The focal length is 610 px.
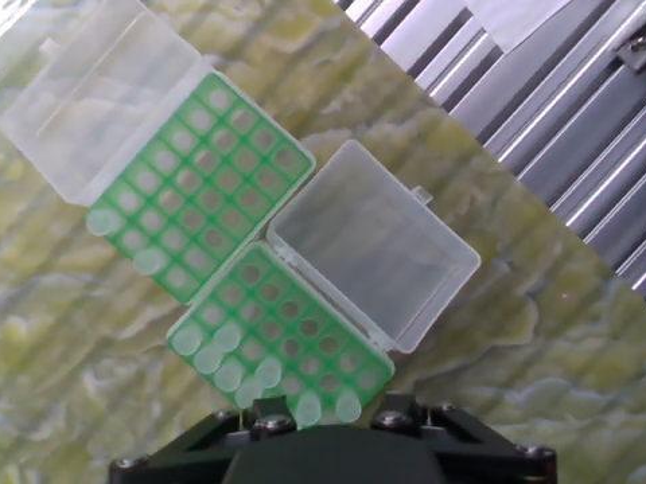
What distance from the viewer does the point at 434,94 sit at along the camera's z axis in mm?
507

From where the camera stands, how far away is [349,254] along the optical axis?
516 mm

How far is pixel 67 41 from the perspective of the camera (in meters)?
0.505

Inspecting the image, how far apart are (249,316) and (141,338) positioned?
180 millimetres

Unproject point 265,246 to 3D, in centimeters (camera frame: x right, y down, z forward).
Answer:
(-3.6, 0.3, 38.7)

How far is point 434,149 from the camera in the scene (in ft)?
1.667

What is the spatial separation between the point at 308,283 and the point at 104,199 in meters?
0.136

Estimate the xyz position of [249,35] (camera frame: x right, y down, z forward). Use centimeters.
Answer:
(-6.0, -17.0, 50.2)

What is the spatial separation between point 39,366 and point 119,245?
21.5cm

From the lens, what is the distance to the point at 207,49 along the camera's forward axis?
0.504 metres

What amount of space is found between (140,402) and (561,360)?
365 mm

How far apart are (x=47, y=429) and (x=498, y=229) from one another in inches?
16.63

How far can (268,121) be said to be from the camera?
1.233 feet

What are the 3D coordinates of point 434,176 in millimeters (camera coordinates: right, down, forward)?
(94, -55, 510)

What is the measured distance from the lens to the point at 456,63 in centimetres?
50.5

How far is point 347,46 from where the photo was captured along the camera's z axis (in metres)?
0.502

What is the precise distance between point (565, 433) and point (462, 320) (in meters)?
0.136

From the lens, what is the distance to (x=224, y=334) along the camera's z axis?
384 millimetres
